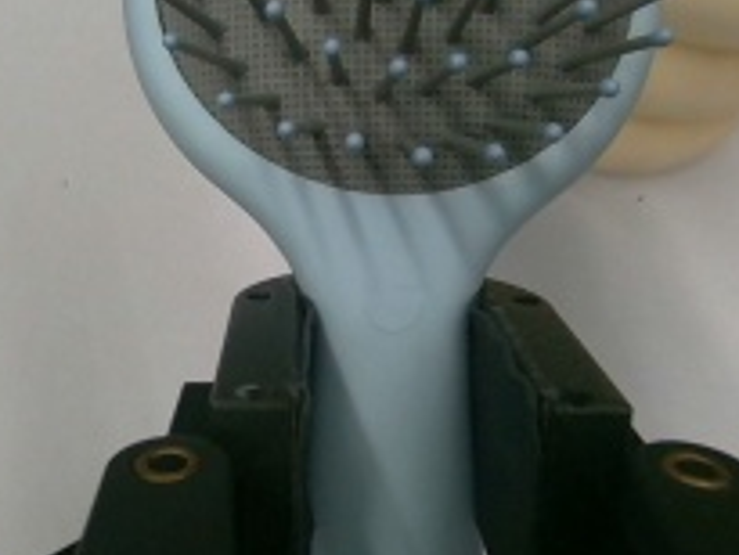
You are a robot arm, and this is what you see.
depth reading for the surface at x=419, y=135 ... 9.0 cm
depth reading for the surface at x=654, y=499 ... 6.5 cm
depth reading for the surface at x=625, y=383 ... 24.3 cm
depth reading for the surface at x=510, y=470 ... 7.7 cm
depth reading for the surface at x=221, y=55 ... 8.8 cm
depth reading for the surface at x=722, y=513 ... 6.3 cm
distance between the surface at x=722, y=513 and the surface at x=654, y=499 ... 0.5 cm
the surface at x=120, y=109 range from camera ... 24.8 cm
